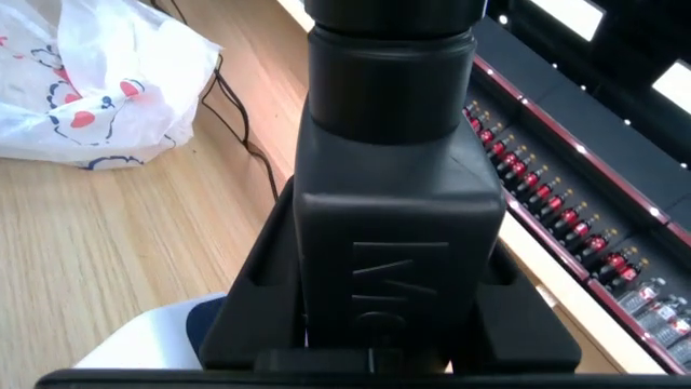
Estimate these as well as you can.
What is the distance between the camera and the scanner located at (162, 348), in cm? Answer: 10.9
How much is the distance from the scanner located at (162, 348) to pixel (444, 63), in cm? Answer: 11.3
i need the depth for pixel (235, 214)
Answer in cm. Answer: 32.7
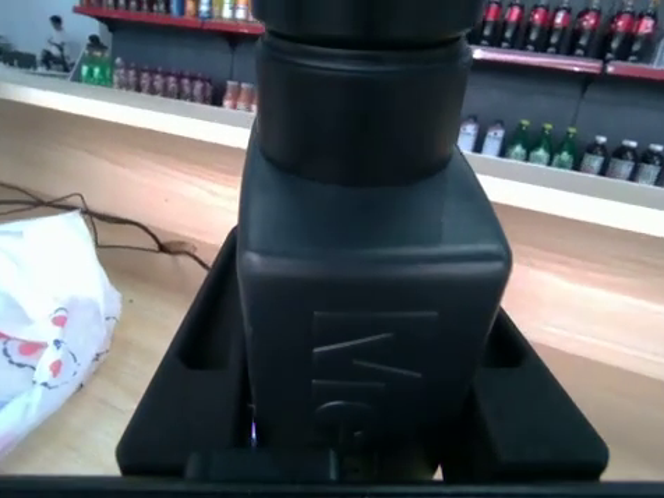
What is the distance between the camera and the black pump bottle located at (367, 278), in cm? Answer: 6.0
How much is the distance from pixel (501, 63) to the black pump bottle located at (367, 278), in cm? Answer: 197.4
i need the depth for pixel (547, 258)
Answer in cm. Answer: 46.4
